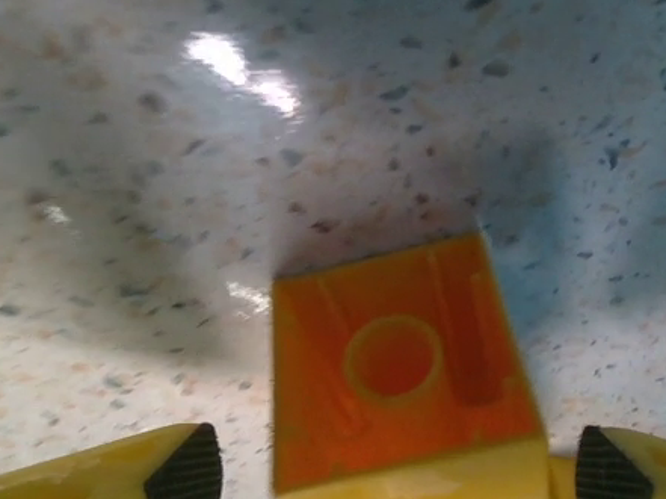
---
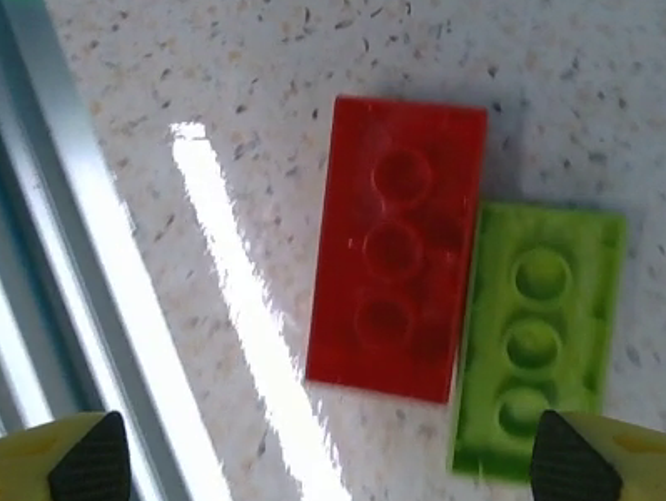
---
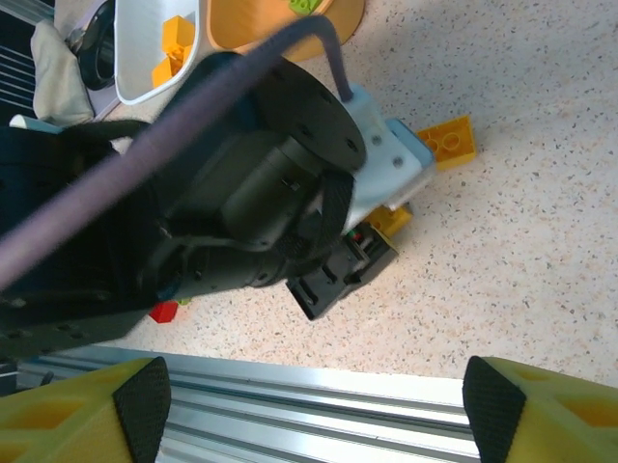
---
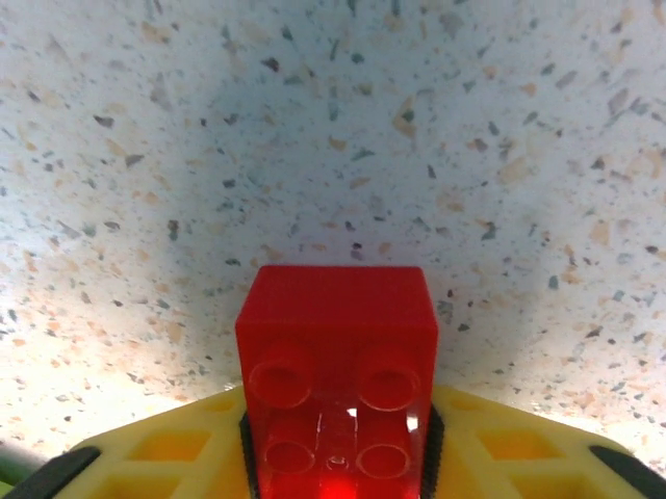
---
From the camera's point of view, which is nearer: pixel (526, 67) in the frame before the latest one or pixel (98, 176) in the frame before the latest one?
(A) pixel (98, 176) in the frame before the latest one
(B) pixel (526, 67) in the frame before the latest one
A
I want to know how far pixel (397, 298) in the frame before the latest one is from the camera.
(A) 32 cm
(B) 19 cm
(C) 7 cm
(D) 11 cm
A
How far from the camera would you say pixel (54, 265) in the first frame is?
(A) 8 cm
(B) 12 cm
A
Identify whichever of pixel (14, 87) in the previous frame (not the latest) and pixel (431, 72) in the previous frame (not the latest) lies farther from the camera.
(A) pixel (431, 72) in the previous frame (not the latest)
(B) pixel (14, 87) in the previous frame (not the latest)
B
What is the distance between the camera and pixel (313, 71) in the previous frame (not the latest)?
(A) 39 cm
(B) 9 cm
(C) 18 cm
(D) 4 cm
A
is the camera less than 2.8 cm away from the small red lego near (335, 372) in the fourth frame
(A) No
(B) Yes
A
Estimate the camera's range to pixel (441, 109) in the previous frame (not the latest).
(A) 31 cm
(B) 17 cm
A
